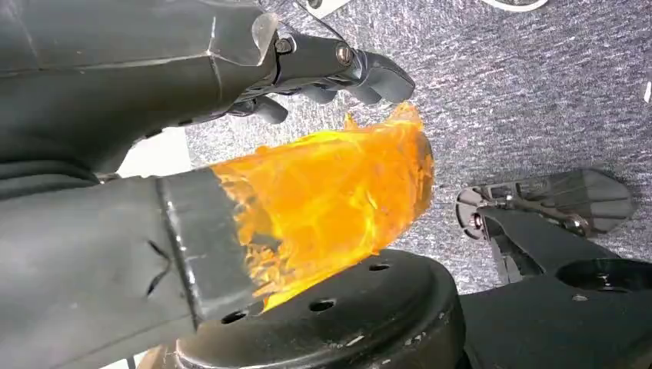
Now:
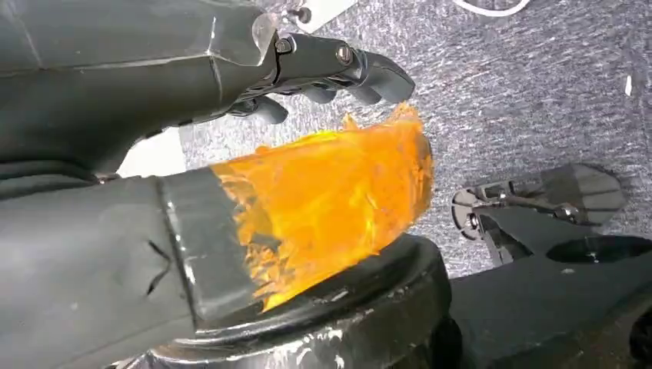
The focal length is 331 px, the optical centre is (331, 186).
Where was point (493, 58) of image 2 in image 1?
[508, 55]
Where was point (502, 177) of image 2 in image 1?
[509, 178]
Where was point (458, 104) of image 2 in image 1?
[469, 101]
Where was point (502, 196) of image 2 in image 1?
[508, 198]
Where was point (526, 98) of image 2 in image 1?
[540, 99]
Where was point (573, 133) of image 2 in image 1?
[585, 137]
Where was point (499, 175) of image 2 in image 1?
[506, 176]
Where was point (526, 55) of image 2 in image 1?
[543, 54]
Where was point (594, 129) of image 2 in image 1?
[608, 134]
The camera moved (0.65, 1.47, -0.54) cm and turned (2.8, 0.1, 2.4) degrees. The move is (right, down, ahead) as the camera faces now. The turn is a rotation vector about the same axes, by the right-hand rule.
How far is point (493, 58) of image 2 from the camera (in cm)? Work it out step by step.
Same point in image 1: (508, 55)
Lens distortion: small
Corrected for the turn = (508, 55) rotated by (-2.8, -0.1, -2.4) degrees = (499, 66)
Disparity in y = 66 − 58 = 8 px, too small to triangulate
Depth by eye ≈ 48.9 cm
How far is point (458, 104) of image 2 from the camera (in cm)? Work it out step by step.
Same point in image 1: (469, 101)
Lens distortion: small
Corrected for the turn = (469, 101) rotated by (-2.8, -0.1, -2.4) degrees = (463, 112)
Disparity in y = 112 − 104 = 8 px, too small to triangulate
Depth by eye ≈ 53.3 cm
